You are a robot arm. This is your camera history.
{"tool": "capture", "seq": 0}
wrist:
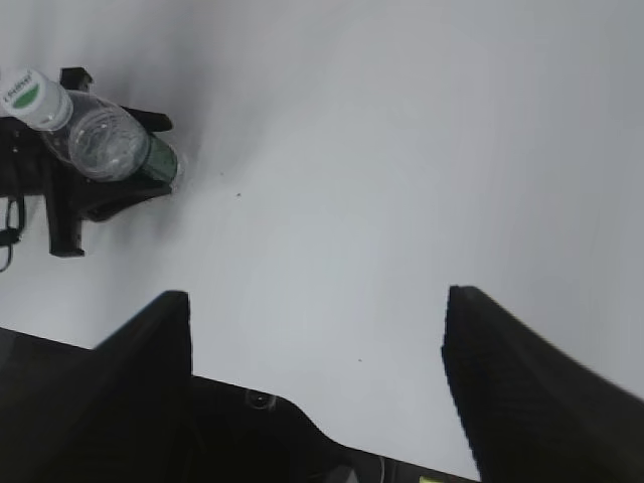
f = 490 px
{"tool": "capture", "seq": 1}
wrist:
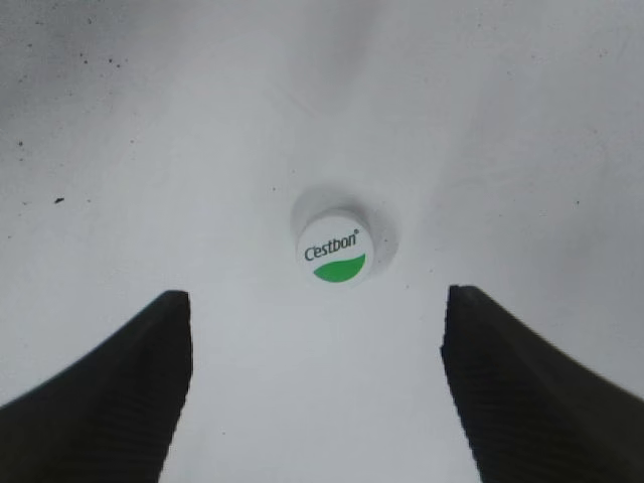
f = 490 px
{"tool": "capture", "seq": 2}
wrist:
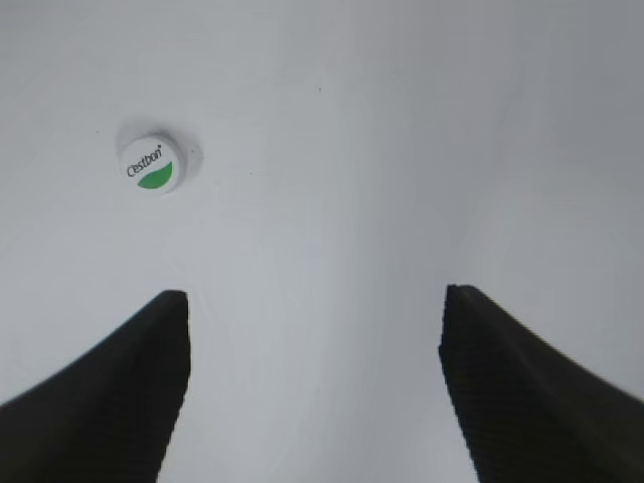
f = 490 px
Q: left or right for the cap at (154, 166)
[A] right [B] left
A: B
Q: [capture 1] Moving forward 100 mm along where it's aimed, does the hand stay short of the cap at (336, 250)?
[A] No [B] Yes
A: A
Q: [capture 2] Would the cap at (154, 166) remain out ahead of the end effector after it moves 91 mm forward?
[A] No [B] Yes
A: B
